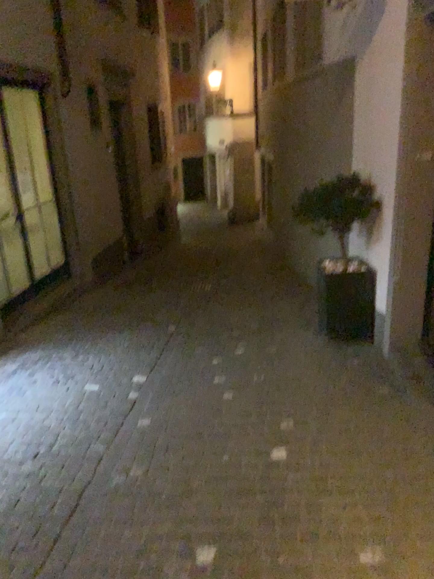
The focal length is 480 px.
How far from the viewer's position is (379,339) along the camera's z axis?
3848mm

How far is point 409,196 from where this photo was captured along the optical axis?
342 cm

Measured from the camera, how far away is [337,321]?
172 inches

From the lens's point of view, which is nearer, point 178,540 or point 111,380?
point 178,540

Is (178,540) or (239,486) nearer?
(178,540)

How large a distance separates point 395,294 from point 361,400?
0.84 metres

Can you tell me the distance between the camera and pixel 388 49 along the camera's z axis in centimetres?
357

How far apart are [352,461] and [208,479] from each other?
0.83 meters

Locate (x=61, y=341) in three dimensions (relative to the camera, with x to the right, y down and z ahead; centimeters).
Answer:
(-149, 56, 461)

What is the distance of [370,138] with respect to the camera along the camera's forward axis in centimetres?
406

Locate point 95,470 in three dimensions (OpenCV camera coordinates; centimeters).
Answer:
(-69, 107, 275)

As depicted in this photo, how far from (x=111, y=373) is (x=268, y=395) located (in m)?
1.32

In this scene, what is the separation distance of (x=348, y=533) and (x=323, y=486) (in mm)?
365

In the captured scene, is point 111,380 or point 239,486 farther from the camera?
point 111,380

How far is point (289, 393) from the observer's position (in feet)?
12.0

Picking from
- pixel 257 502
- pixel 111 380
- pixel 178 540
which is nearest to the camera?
pixel 178 540

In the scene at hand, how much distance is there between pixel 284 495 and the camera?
7.91 ft

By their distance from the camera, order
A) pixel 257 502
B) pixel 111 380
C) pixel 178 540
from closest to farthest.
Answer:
pixel 178 540, pixel 257 502, pixel 111 380

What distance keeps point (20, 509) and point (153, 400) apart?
4.51 feet

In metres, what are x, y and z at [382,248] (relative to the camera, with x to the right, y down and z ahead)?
(1.27, -0.26, 3.69)

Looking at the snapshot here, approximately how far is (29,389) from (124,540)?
6.10 feet

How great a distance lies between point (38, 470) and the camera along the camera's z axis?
2.74m

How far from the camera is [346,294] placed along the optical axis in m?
4.30
